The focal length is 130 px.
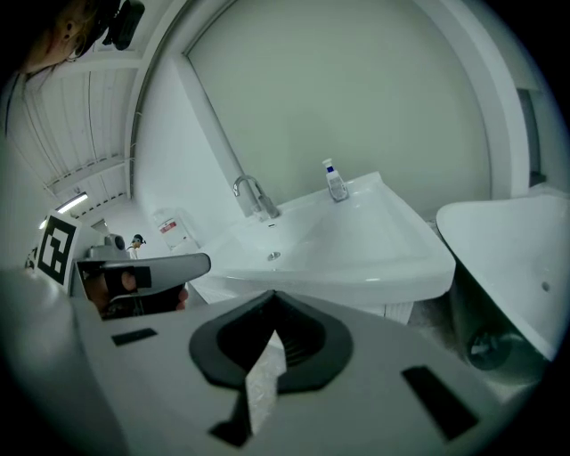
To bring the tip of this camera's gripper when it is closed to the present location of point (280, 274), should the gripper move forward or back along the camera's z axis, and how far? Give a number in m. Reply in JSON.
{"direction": "forward", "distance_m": 0.113}

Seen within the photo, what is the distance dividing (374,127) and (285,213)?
0.604m

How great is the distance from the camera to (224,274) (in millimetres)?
306

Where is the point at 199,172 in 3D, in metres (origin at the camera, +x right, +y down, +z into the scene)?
(-0.599, -0.406, 0.860)

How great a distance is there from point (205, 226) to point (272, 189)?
0.765 metres

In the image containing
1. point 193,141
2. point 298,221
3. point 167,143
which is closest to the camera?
point 298,221

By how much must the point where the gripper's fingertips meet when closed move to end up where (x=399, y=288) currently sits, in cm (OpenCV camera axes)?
(13.7, 1.4, 0.6)

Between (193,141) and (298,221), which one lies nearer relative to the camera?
(298,221)

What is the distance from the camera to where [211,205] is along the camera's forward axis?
974 millimetres

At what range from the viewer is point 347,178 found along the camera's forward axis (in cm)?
63.7

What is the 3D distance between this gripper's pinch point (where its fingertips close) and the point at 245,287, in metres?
0.188

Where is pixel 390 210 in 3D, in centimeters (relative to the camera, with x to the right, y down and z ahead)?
(23.8, -3.7, 24.5)

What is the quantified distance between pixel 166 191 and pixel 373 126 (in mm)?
1905

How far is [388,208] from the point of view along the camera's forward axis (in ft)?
0.837

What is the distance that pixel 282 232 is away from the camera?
1.918 feet

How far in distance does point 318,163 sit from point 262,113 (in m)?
0.443

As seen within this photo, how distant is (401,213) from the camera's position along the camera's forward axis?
212mm

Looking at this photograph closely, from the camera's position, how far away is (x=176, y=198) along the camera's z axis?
1.185 m

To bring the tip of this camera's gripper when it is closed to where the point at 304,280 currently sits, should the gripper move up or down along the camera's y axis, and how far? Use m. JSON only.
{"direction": "down", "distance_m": 0.023}

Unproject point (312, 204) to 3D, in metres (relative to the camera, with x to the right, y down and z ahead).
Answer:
(0.137, -0.104, 0.592)

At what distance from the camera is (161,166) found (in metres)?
1.070

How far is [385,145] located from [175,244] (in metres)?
1.962

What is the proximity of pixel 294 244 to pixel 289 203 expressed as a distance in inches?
10.15

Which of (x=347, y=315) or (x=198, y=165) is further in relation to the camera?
(x=198, y=165)

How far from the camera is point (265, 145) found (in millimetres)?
728

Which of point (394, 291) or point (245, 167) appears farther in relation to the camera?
point (245, 167)

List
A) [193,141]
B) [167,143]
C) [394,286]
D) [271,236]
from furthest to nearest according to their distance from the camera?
[167,143] → [193,141] → [271,236] → [394,286]
